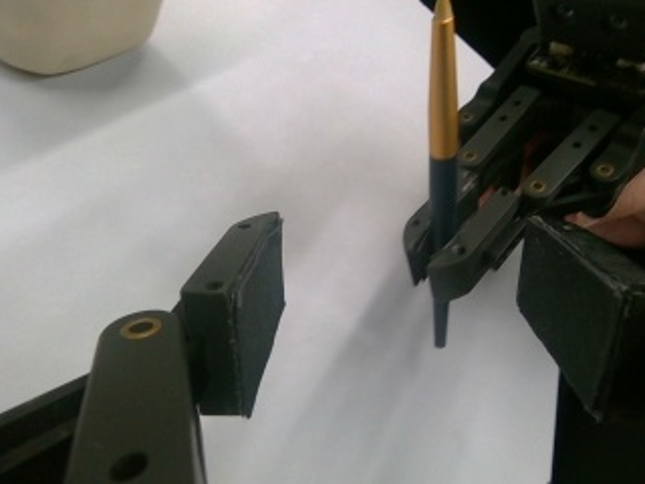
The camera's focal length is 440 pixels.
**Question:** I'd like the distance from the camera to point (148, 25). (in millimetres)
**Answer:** 227mm

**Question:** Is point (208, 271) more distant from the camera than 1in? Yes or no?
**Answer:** yes

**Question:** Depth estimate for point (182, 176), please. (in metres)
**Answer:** 0.214m

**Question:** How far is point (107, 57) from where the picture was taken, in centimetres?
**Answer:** 22.1cm

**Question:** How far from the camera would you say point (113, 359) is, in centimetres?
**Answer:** 6.4cm

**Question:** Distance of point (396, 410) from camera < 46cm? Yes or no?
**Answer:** yes

